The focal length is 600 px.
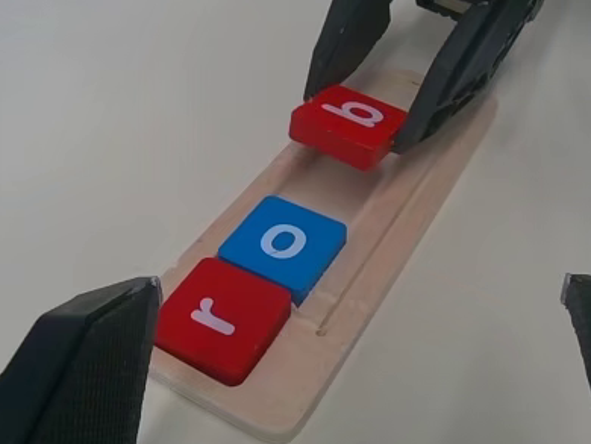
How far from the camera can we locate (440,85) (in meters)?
0.20

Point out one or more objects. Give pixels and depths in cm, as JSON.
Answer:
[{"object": "wooden tray", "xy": [394, 241], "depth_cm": 19.7}]

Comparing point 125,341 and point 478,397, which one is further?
point 478,397

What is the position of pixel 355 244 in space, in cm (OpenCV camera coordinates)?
(1.9, 0.7, 19.5)

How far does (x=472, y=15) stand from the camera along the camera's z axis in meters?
0.21

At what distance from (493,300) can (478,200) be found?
1.73 inches

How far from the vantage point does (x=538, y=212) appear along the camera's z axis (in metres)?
0.20

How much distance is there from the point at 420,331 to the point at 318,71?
0.339 ft

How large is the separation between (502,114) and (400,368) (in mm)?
129

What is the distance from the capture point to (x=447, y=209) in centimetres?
20.8

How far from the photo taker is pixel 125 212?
0.21m

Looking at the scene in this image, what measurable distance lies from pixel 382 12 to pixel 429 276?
4.50 inches

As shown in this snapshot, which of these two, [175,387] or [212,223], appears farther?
[212,223]

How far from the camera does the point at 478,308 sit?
0.18m

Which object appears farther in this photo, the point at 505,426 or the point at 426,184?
the point at 426,184

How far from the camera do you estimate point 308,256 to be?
178mm

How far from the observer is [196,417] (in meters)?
0.16

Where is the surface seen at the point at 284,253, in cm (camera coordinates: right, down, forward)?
(-0.3, 1.0, 17.9)
